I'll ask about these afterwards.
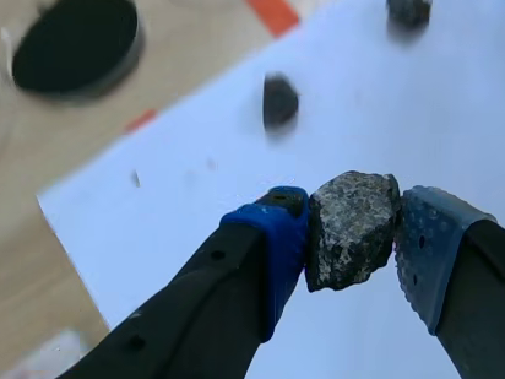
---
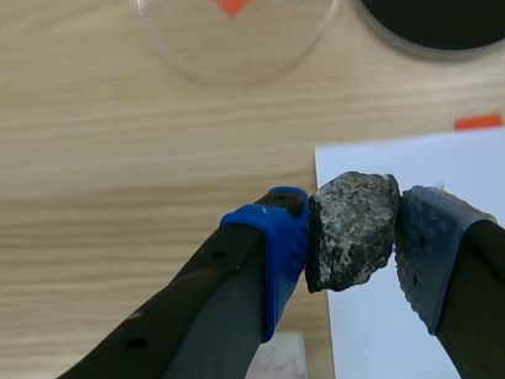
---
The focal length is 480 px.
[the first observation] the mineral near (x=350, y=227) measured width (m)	0.024
